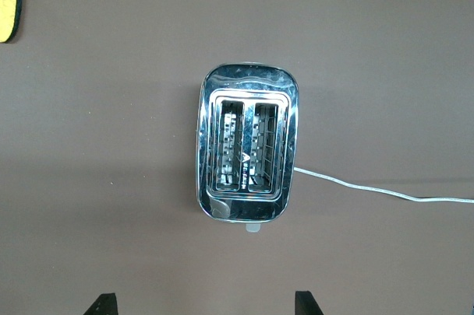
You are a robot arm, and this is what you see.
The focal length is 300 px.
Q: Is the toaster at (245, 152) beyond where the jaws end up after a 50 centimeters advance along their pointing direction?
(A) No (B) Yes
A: (A)
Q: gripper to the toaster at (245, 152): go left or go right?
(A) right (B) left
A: (A)
